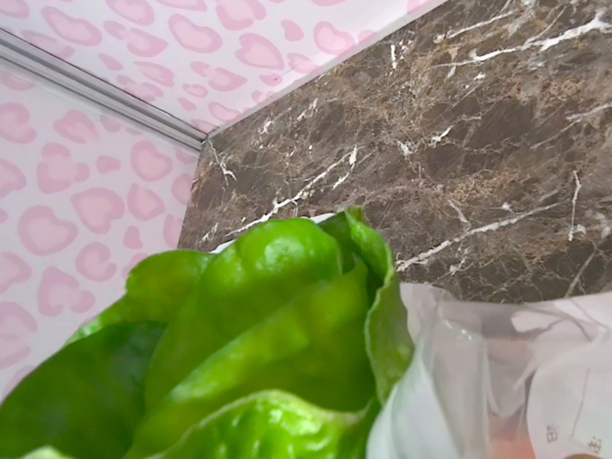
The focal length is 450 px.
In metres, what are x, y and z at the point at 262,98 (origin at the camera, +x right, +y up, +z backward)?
(-0.065, 0.207, -0.805)

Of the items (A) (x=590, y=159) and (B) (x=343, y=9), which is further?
(B) (x=343, y=9)

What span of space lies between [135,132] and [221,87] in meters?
0.199

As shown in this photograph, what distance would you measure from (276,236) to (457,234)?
0.304 meters

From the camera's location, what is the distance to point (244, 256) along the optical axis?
0.138m

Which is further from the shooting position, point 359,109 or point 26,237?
point 26,237

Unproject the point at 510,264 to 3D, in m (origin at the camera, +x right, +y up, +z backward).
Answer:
(0.168, -0.028, -0.349)

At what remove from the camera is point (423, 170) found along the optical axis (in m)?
0.460

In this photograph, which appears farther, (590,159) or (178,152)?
(178,152)

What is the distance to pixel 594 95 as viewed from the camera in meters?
0.326

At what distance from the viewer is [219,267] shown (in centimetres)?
14.1

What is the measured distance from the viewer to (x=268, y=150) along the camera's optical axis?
732 mm

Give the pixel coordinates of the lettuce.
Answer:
[206, 442]

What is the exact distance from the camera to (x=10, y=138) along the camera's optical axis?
825 mm

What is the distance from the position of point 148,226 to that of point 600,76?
789 millimetres

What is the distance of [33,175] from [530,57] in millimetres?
758

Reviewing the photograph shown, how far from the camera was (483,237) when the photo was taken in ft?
1.239

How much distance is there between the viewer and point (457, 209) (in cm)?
40.9
